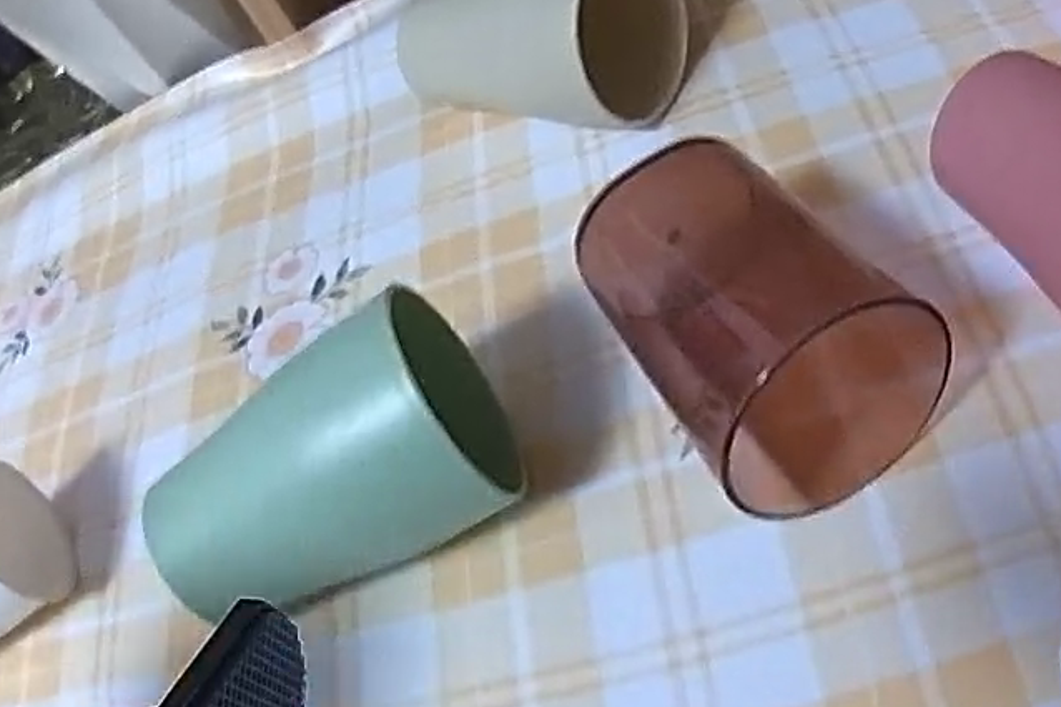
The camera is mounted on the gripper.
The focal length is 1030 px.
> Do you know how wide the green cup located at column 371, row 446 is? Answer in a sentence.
A gripper closing on the green cup located at column 371, row 446 needs an opening of about 6.1 centimeters.
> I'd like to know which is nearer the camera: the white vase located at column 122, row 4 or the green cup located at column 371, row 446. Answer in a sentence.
Comparing how far the white vase located at column 122, row 4 and the green cup located at column 371, row 446 are from the camera, the nearer is the green cup.
